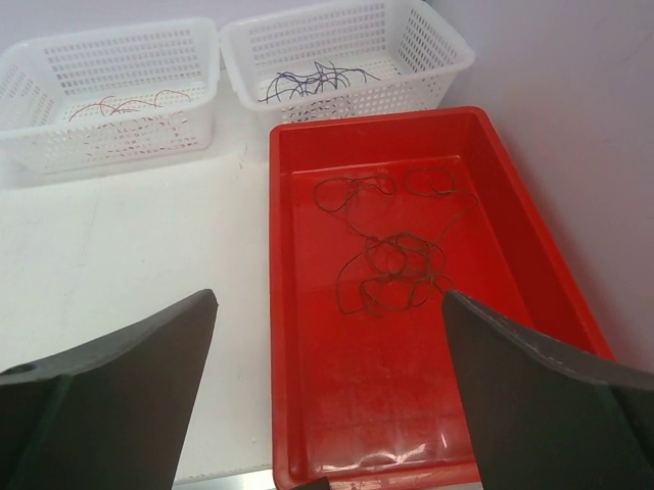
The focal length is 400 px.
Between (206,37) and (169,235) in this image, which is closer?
(169,235)

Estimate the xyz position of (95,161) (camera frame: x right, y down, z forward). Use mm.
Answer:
(-363, -128, 593)

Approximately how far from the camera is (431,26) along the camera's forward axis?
64.7 cm

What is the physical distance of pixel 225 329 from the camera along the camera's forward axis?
46.1 centimetres

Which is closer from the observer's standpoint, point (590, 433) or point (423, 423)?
point (590, 433)

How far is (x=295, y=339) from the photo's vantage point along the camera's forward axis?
42.7cm

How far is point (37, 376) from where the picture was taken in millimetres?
64

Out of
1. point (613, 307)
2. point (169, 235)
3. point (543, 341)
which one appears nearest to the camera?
point (543, 341)

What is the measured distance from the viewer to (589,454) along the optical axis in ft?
0.216

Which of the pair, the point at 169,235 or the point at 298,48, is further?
the point at 298,48

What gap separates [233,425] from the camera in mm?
398

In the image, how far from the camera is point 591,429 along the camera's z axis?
0.063 meters

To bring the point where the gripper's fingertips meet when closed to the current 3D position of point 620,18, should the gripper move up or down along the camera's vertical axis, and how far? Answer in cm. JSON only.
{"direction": "up", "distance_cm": 21.5}

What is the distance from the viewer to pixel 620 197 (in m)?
0.372

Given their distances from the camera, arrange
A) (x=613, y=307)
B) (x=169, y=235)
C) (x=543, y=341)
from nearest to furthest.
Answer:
(x=543, y=341) < (x=613, y=307) < (x=169, y=235)

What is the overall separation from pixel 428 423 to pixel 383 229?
0.243 metres

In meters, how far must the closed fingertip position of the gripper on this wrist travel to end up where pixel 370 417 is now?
0.284

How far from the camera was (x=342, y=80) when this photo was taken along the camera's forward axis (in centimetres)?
72.5

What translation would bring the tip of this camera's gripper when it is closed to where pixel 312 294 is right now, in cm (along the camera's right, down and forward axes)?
(-2.4, 3.9, 32.0)

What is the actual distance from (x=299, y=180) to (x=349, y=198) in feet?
0.270

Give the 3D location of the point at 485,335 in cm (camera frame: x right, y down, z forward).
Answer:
(4.0, 2.4, 10.5)

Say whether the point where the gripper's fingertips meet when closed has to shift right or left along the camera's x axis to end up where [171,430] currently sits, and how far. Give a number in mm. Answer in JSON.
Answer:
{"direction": "left", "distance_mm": 44}

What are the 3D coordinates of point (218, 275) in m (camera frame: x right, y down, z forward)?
(-0.148, 0.037, 0.506)

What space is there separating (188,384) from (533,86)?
504mm

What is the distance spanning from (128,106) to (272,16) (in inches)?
12.09

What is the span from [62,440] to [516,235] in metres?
0.482
